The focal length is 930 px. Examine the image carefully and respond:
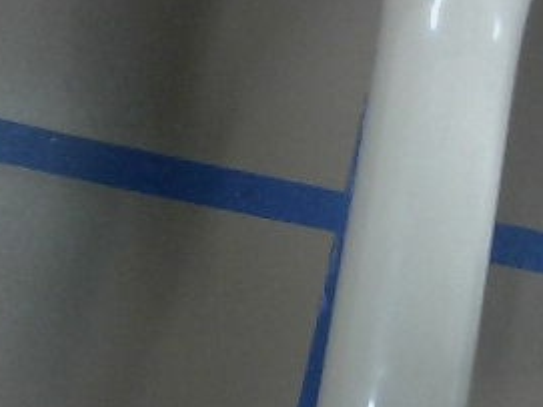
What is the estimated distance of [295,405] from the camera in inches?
8.95

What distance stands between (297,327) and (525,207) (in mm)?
61

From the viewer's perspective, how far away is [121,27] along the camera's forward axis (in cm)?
20.7

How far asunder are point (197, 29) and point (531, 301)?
0.326ft

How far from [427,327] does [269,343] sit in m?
0.09

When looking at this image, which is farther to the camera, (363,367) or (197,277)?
(197,277)

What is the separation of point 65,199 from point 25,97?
24 millimetres

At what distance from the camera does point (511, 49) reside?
14.6 cm

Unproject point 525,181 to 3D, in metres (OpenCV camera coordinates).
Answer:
(0.058, -0.005, 0.209)

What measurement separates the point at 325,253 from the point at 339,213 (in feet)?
0.03

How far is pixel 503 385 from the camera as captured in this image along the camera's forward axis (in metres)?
0.22

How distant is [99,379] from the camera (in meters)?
0.23

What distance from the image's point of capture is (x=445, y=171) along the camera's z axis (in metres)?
0.14

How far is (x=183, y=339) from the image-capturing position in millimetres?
225

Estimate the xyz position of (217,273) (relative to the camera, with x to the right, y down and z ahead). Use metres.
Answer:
(-0.012, 0.016, 0.220)

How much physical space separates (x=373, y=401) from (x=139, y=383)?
0.10 m

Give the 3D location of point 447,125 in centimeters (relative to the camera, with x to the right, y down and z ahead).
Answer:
(2.7, -1.2, 14.4)

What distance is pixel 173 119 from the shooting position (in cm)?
21.1

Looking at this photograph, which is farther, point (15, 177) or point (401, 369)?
point (15, 177)

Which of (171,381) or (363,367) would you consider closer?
(363,367)

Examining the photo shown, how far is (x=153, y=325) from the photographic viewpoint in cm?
22.4
